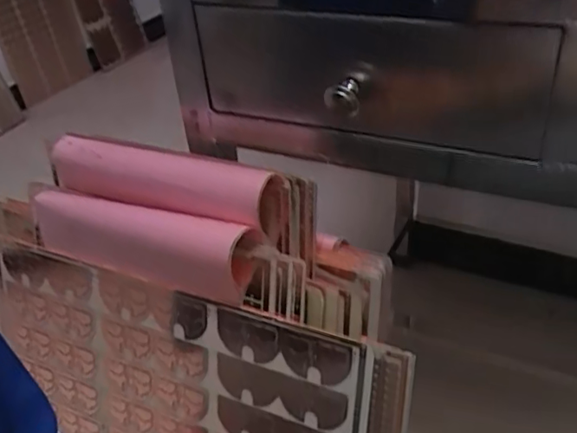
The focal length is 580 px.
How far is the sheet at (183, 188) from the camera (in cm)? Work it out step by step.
Edge pixels: (50, 152), (287, 214)
Actual span ≈ 20.2 cm
Apparent span = √((287 - 50)² + (214 - 152)²) = 245 px
Distance = focal length × actual span / apparent span = 580 × 20.2 / 245 = 47.8 cm
